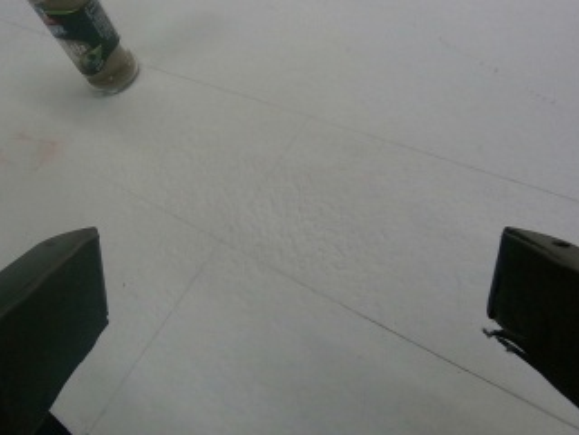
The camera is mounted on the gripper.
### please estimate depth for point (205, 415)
16.2 cm

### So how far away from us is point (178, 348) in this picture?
17.8 cm

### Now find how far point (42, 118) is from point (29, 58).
8.4 cm

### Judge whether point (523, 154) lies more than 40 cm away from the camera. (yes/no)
No

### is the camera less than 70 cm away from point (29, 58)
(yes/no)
Yes

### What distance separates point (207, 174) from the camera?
22.6 cm

